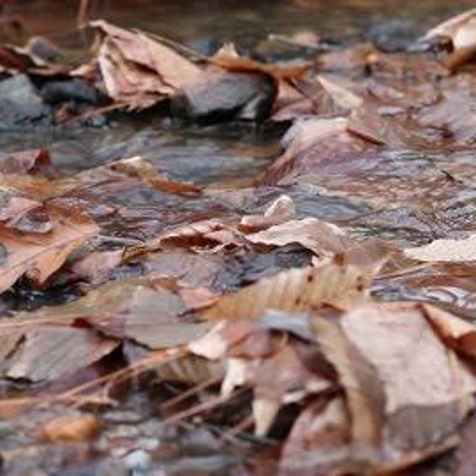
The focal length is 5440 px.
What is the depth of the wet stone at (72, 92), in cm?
317.2
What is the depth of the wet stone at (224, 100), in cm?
306.7
